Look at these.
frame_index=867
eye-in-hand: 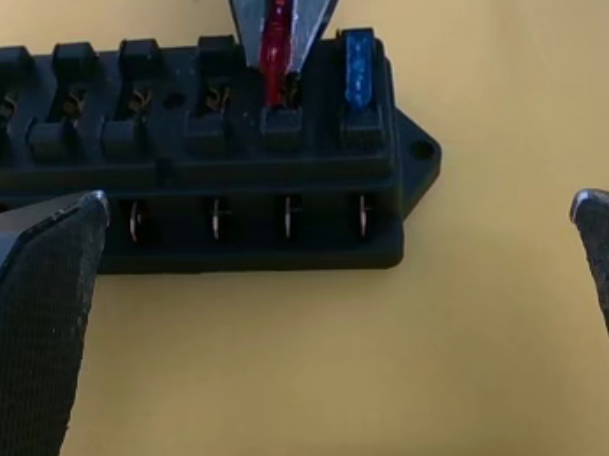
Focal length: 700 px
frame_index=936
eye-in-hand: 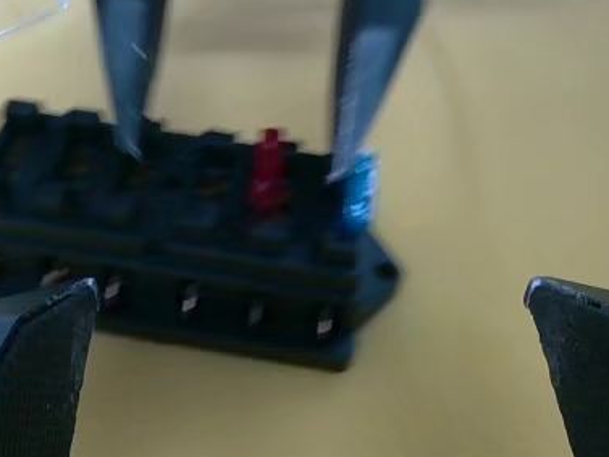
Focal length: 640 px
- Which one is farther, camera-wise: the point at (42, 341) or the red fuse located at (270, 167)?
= red fuse located at (270, 167)
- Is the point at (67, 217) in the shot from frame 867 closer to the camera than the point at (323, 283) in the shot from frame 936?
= Yes
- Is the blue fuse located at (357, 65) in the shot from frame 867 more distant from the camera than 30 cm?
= No
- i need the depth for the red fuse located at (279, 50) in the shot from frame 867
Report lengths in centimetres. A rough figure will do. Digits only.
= 14
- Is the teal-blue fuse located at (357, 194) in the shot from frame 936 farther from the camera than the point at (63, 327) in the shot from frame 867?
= Yes
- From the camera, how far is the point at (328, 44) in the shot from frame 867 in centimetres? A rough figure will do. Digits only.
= 14
